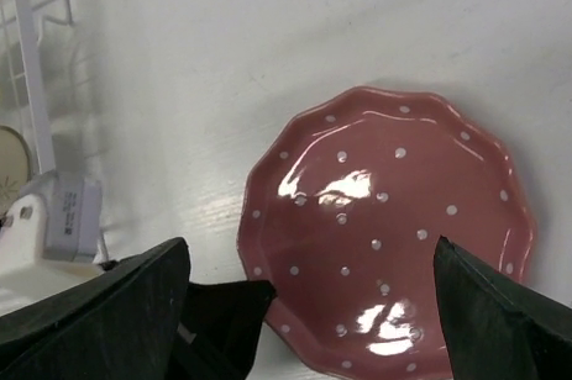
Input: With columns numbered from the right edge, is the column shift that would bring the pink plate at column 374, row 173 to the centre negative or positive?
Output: Positive
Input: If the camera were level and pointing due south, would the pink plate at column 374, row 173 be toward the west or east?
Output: West
